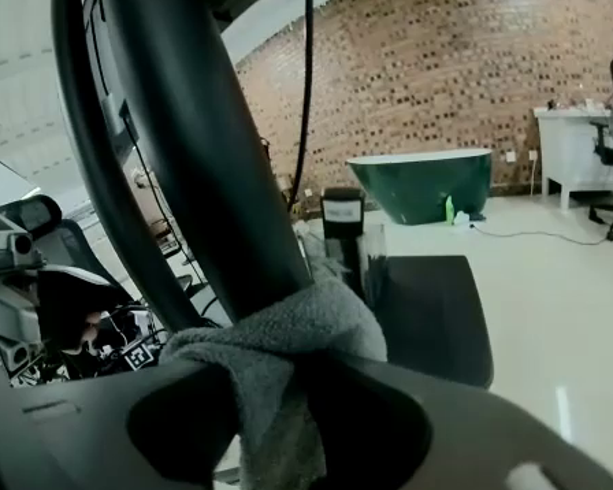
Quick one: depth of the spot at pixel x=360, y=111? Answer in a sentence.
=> The depth of the spot at pixel x=360, y=111 is 2.000 m.
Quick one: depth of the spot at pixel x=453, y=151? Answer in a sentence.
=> The depth of the spot at pixel x=453, y=151 is 1.726 m.
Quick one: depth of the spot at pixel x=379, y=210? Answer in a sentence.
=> The depth of the spot at pixel x=379, y=210 is 2.462 m.
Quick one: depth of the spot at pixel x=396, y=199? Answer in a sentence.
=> The depth of the spot at pixel x=396, y=199 is 1.759 m.
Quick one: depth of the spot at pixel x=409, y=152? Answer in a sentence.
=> The depth of the spot at pixel x=409, y=152 is 2.005 m.
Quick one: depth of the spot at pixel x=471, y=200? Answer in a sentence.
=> The depth of the spot at pixel x=471, y=200 is 1.505 m.
